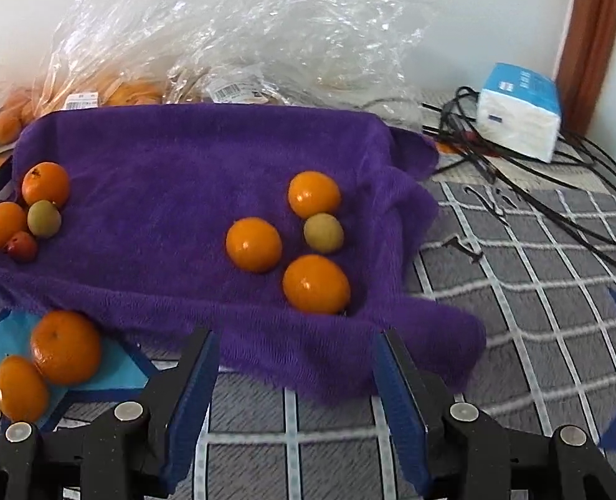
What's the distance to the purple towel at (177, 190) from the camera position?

The camera is 278 mm from the purple towel at (177, 190).

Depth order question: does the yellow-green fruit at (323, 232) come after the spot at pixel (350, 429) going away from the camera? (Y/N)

Y

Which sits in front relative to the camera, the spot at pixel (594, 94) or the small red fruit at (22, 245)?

The small red fruit at (22, 245), I think.

